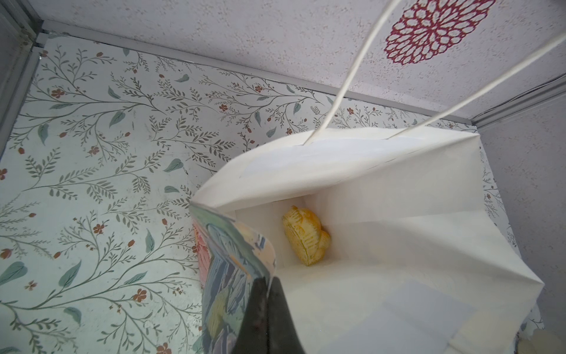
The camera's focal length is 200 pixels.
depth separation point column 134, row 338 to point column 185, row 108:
0.11 m.
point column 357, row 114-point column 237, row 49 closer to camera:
Point column 237, row 49.
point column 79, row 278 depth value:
0.26 m.
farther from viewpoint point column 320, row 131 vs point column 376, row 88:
Point column 376, row 88.
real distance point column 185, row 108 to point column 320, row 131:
0.32 m.
